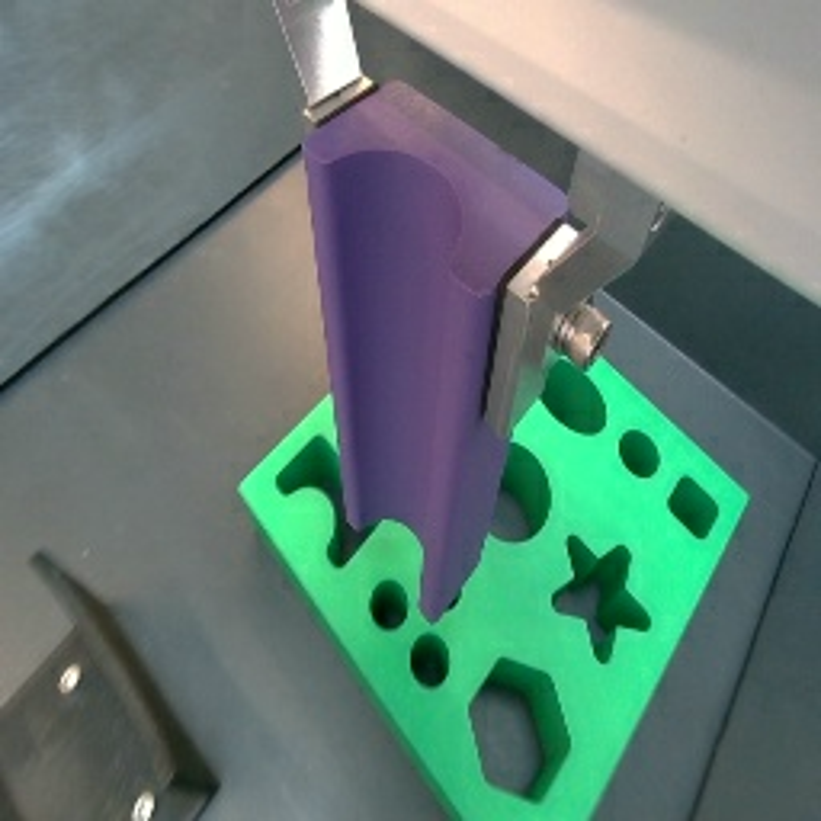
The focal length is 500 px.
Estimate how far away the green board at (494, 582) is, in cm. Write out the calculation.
Actual size ≈ 24.3 cm
Edges: (360, 673), (699, 446)
Apparent size = √((699 − 360)² + (673 − 446)²) = 408 px
Depth = focal length × actual size / apparent size = 500 × 24.3 / 408 = 29.8 cm
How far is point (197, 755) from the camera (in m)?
0.28
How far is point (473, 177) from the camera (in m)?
0.12
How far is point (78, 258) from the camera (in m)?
0.41
